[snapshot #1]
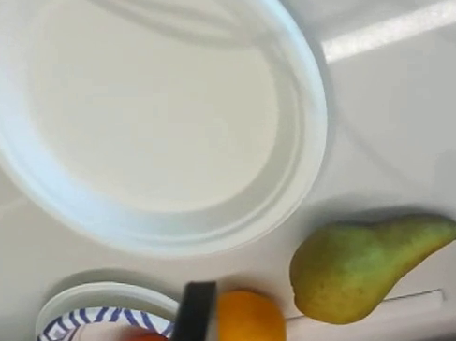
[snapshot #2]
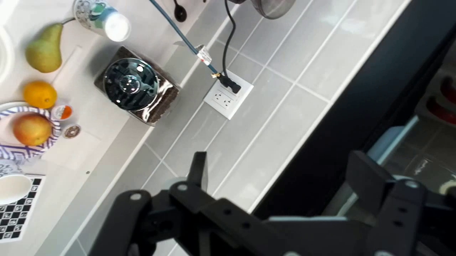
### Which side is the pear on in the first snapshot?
Right.

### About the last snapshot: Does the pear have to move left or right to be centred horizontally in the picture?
Right.

